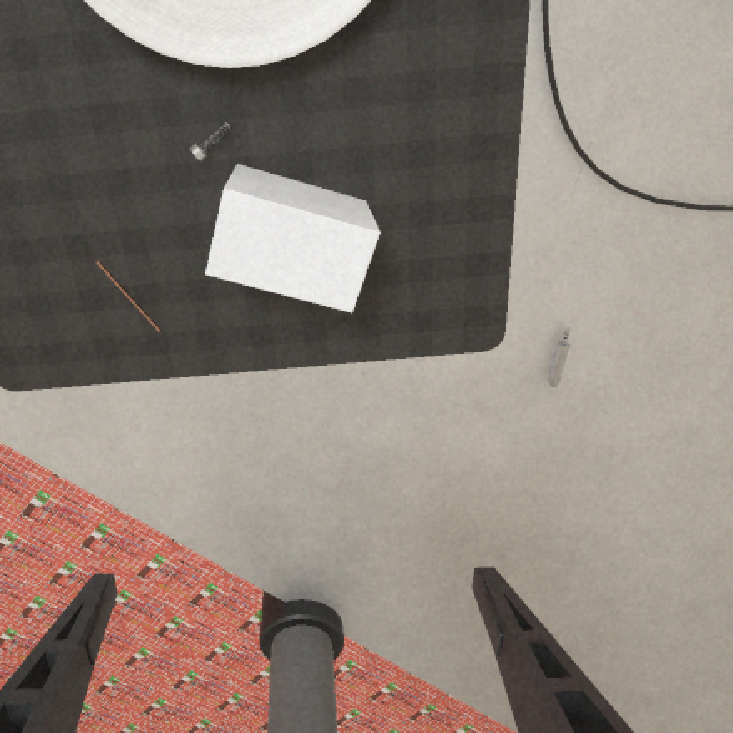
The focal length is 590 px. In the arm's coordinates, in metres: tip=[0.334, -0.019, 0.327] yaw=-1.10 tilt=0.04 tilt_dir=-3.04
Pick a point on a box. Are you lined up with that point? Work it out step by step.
Box: pixel (293, 239)
Going straight down, the gripper lands at: (297, 239)
Error right in the picture ≈ -0.002 m
Error up in the picture ≈ 0.000 m
Picture right, in the arm's axes = (cos(yaw), sin(yaw)) = (cos(-1.10), sin(-1.10)) = (0.454, -0.891)
Picture up, in the arm's axes = (-sin(yaw), cos(yaw)) = (0.891, 0.454)
Move = error right × picture right + error up × picture up = -0.002 × (0.454, -0.891) + 0.000 × (0.891, 0.454) = (-0.001, 0.002) m
New position = tip + move = (0.334, -0.019) + (-0.001, 0.002) = (0.333, -0.017) m
Length of the move = √((-0.001)² + 0.002²) = 0.002 m
Lined up (within 0.02 m)? 0.002 < 0.02, so yes
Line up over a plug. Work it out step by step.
Plug: pixel (560, 359)
Going straight down, the gripper lands at: (297, 239)
Error right in the picture ≈ 0.213 m
Error up in the picture ≈ -0.123 m
Picture right, in the arm's axes = (cos(yaw), sin(yaw)) = (cos(-1.10), sin(-1.10)) = (0.454, -0.891)
Picture up, in the arm's axes = (-sin(yaw), cos(yaw)) = (0.891, 0.454)
Move = error right × picture right + error up × picture up = 0.213 × (0.454, -0.891) + (-0.123) × (0.891, 0.454) = (-0.013, -0.246) m
New position = tip + move = (0.334, -0.019) + (-0.013, -0.246) = (0.321, -0.265) m
Length of the move = √((-0.013)² + (-0.246)²) = 0.246 m
Lined up already (within 0.02 m)? 0.246 ≥ 0.02, so no
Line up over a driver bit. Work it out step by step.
Driver bit: pixel (127, 296)
Going straight down, the gripper lands at: (297, 239)
Error right in the picture ≈ -0.132 m
Error up in the picture ≈ -0.067 m
Picture right, in the arm's axes = (cos(yaw), sin(yaw)) = (cos(-1.10), sin(-1.10)) = (0.454, -0.891)
Picture up, in the arm's axes = (-sin(yaw), cos(yaw)) = (0.891, 0.454)
Move = error right × picture right + error up × picture up = -0.132 × (0.454, -0.891) + (-0.067) × (0.891, 0.454) = (-0.120, 0.087) m
New position = tip + move = (0.334, -0.019) + (-0.120, 0.087) = (0.214, 0.068) m
Length of the move = √((-0.120)² + 0.087²) = 0.148 m
Lined up already (within 0.02 m)? 0.148 ≥ 0.02, so no
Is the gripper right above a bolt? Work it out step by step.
Bolt: pixel (209, 142)
Going straight down, the gripper lands at: (297, 239)
Error right in the picture ≈ -0.059 m
Error up in the picture ≈ 0.045 m
Picture right, in the arm's axes = (cos(yaw), sin(yaw)) = (cos(-1.10), sin(-1.10)) = (0.454, -0.891)
Picture up, in the arm's axes = (-sin(yaw), cos(yaw)) = (0.891, 0.454)
Move = error right × picture right + error up × picture up = -0.059 × (0.454, -0.891) + 0.045 × (0.891, 0.454) = (0.013, 0.073) m
New position = tip + move = (0.334, -0.019) + (0.013, 0.073) = (0.347, 0.054) m
Length of the move = √(0.013² + 0.073²) = 0.074 m
Lined up (within 0.02 m)? 0.074 ≥ 0.02, so no
